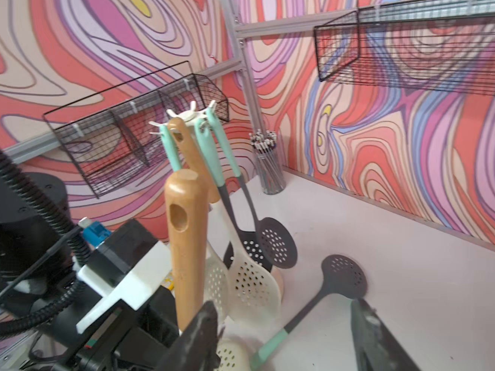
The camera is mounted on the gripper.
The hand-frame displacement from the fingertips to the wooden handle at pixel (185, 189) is 5.0 centimeters left, 2.4 centimeters up and 4.7 centimeters forward.
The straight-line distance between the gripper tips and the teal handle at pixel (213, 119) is 29.1 centimeters.
